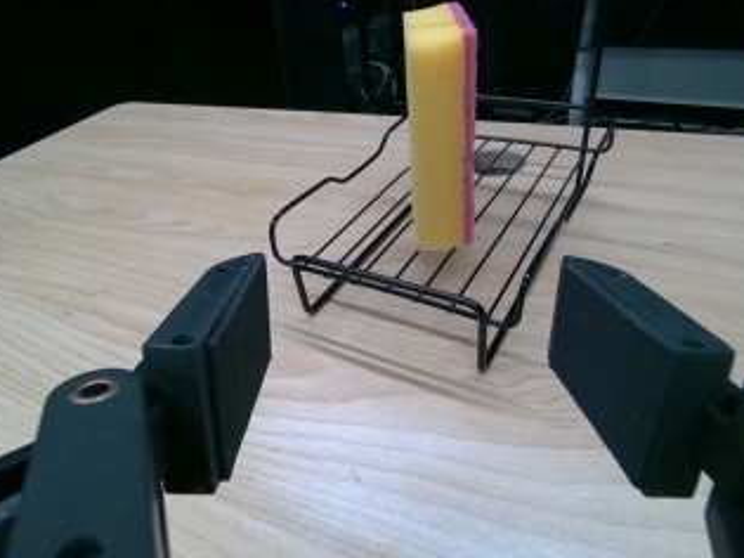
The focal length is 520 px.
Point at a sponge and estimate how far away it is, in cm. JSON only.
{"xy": [442, 36], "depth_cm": 21.9}
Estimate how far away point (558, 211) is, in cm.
35.9
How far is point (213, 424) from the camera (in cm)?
7.2
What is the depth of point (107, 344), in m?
0.307
